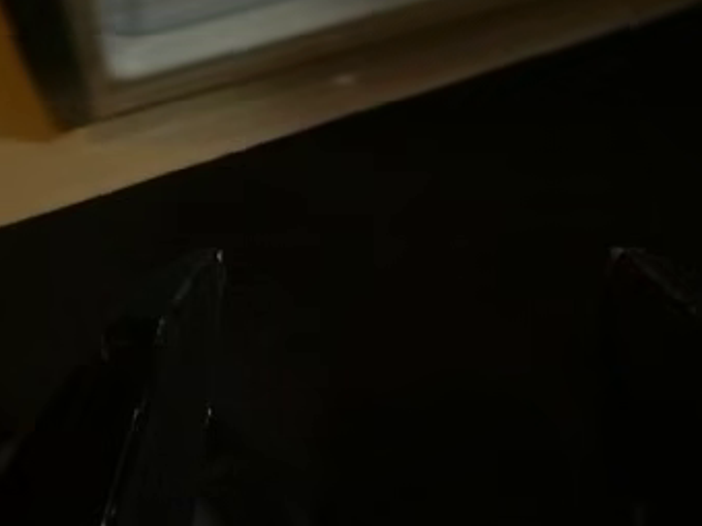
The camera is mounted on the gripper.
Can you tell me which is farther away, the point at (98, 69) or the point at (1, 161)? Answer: The point at (1, 161)
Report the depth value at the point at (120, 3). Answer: 40.2 cm
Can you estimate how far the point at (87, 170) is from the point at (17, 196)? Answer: 4.4 cm
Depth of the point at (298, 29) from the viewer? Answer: 49.0 cm
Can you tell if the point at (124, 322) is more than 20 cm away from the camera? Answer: No
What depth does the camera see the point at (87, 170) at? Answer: 53.3 cm
